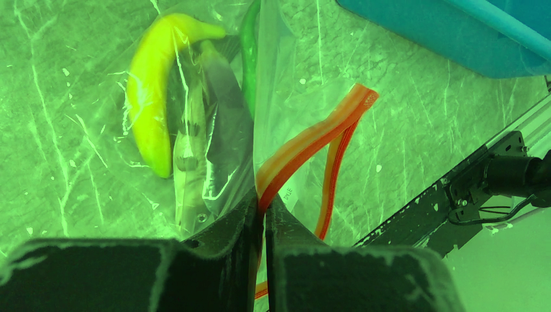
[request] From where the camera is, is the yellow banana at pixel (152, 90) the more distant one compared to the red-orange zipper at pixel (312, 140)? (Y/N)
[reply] Y
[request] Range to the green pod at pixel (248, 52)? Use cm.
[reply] 30.6 cm
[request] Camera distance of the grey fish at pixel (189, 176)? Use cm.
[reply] 27.5 cm
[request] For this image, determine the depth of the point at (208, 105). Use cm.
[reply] 27.8 cm
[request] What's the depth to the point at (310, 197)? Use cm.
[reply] 34.7 cm
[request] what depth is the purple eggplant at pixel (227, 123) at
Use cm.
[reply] 28.7 cm
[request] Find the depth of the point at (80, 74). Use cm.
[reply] 25.3 cm
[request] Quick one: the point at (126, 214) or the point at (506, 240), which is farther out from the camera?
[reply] the point at (506, 240)
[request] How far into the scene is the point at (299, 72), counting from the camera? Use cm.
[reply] 33.5 cm
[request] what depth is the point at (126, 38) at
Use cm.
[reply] 26.6 cm
